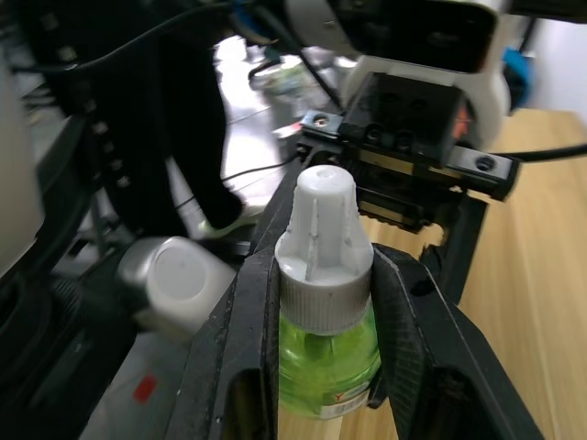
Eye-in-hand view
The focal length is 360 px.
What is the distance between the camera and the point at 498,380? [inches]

2.3

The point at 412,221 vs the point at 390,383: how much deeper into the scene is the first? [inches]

2.4

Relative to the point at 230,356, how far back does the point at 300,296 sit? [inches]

1.0

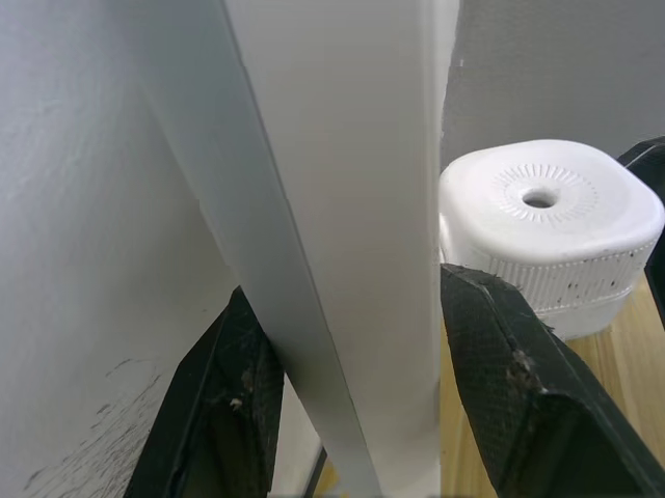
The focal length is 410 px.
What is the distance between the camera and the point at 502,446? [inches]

2.5

